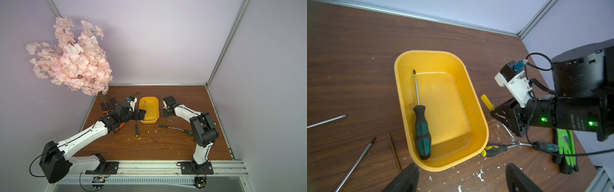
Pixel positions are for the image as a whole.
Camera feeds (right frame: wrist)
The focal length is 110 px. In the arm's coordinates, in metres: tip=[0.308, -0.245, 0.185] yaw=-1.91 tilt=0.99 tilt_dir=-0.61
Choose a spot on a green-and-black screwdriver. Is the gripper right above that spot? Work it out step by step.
Green-and-black screwdriver: pixel (421, 126)
Spot straight below the gripper: (435, 163)
Error right in the picture ≈ -0.032 m
Error up in the picture ≈ 0.065 m
Picture right, in the arm's axes = (cos(yaw), sin(yaw)) = (cos(-1.91), sin(-1.91)) = (-0.333, -0.943)
Picture up, in the arm's axes = (-sin(yaw), cos(yaw)) = (0.943, -0.333)
Move = error right · picture right + error up · picture up = -0.032 · (-0.333, -0.943) + 0.065 · (0.943, -0.333) = (0.072, 0.009) m
New position = tip + move = (0.308, -0.245) + (0.072, 0.009) = (0.380, -0.236) m
Length of the move = √(0.072² + 0.009²) = 0.073 m
Lined up (within 0.02 m)? 0.073 ≥ 0.02, so no
